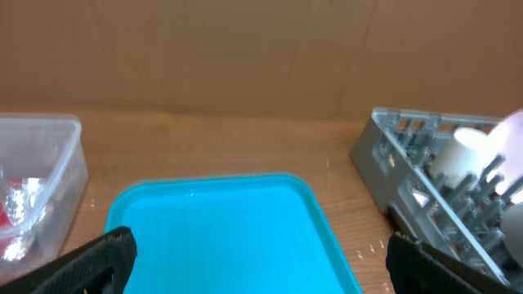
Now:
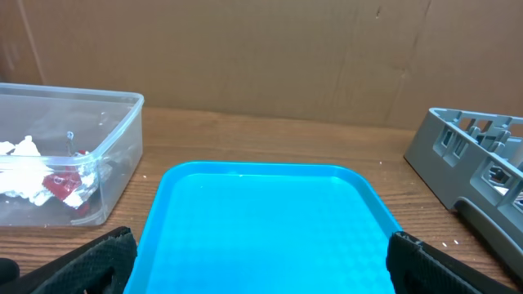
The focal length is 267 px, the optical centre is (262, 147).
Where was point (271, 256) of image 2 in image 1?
[220, 282]
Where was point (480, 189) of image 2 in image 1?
[404, 200]
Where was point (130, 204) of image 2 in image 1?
[79, 240]
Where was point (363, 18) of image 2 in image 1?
[313, 17]
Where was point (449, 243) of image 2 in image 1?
[376, 248]
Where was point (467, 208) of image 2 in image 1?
[395, 213]
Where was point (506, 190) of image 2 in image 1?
[424, 203]
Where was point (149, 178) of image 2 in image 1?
[97, 207]
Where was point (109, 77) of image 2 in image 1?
[40, 78]
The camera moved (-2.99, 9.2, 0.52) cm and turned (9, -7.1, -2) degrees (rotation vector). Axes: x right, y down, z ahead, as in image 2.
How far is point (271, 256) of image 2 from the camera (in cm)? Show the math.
In image 1: (220, 282)
Lens distortion: small
With the camera's turn undone = (220, 282) rotated by (-9, 7.1, 2) degrees = (245, 336)
Shift in y = 336 − 256 = 80 px
Pixels from centre = 336 − 147 = 189 px
Depth = (focal length × move down − pixels from centre × move ahead) / shift = (267 × 9.2 − 189 × 0.52) / 80 = (2456.4 − 98.28) / 80 = 2358.12 / 80 = 29.5 cm
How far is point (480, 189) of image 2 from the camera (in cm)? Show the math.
In image 1: (404, 200)
Lens distortion: small
With the camera's turn undone = (404, 200) rotated by (-9, 7.1, 2) degrees = (455, 258)
Shift in y = 258 − 189 = 69 px
Pixels from centre = 258 − 147 = 111 px
Depth = (focal length × move down − pixels from centre × move ahead) / shift = (267 × 9.2 − 111 × 0.52) / 69 = (2456.4 − 57.72) / 69 = 2398.68 / 69 = 34.8 cm
